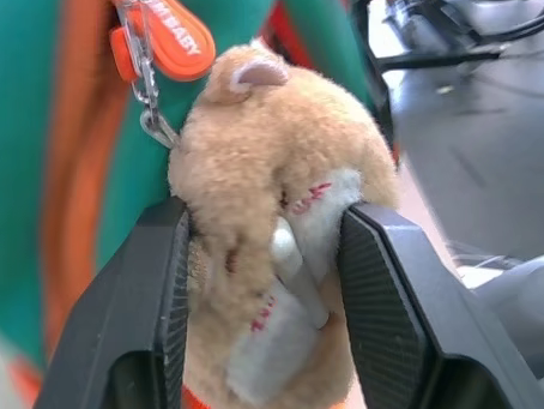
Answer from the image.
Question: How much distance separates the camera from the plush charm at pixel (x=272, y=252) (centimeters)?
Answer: The plush charm at pixel (x=272, y=252) is at a depth of 9.2cm.

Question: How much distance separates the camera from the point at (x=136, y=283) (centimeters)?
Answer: The point at (x=136, y=283) is at a depth of 6.8cm.

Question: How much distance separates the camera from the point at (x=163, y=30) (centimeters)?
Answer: The point at (x=163, y=30) is at a depth of 8.9cm.

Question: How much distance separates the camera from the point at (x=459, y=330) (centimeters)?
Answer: The point at (x=459, y=330) is at a depth of 6.4cm.

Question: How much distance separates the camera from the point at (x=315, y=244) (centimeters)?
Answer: The point at (x=315, y=244) is at a depth of 9.4cm.

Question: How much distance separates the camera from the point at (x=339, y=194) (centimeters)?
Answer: The point at (x=339, y=194) is at a depth of 9.4cm.

